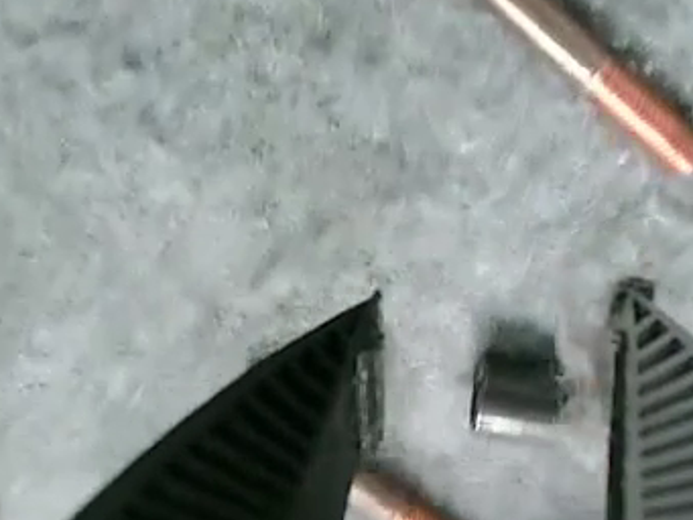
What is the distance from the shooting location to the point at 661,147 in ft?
0.599

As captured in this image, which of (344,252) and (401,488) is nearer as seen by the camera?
(344,252)

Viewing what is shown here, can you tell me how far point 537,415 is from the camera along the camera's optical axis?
8.43 inches

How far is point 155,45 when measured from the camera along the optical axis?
199 mm

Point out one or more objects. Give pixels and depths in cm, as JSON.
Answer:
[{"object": "loose sleeve", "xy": [521, 386], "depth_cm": 21.2}]

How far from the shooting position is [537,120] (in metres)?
0.192

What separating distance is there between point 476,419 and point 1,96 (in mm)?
132

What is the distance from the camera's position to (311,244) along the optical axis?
216 mm

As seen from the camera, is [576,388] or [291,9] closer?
[291,9]

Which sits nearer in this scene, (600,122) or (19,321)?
(600,122)

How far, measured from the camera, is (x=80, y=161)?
216 millimetres

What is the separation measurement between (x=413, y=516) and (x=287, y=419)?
143mm

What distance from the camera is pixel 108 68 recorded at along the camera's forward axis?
203 millimetres

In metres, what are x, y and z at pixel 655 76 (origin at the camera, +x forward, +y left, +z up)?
(0.183, -0.064, 0.038)

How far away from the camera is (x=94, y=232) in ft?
0.735

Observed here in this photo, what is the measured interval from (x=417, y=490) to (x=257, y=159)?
0.330ft

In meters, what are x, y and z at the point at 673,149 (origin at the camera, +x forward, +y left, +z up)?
(0.182, -0.067, 0.023)

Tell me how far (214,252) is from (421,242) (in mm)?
50
